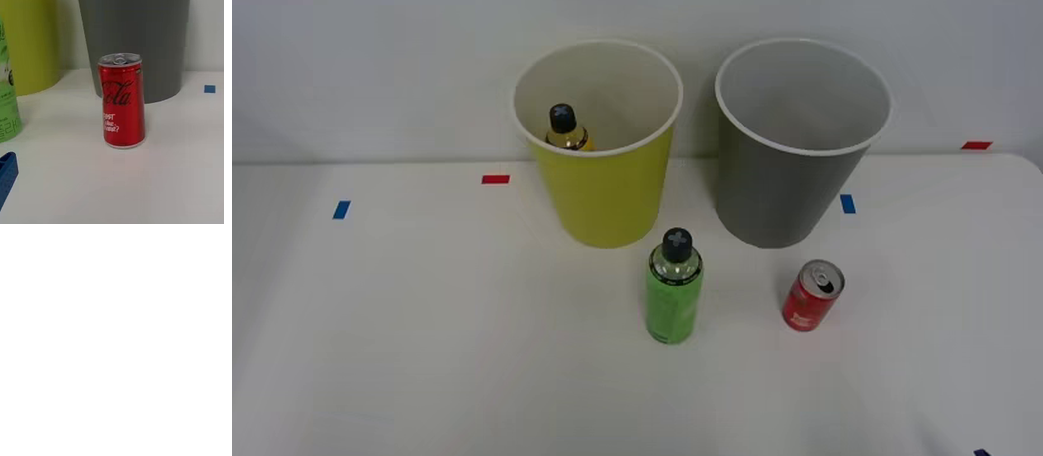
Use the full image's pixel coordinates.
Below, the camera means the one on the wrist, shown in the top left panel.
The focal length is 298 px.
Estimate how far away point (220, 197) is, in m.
0.271
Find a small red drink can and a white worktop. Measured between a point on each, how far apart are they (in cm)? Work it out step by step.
Small red drink can: at (122, 101), depth ~ 33.3 cm
White worktop: at (172, 222), depth ~ 24.7 cm
Difference in the image plane ~ 10.2 cm
Depth difference = 33.3 - 24.7 = 8.6 cm
Distance = sqrt(difference in the image plane**2 + depth difference**2) = sqrt(10.2**2 + 8.6**2) = 13.3 cm
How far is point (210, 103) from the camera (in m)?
0.471
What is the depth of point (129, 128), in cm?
34.6
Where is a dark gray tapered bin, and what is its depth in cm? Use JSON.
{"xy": [136, 19], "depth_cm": 42.9}
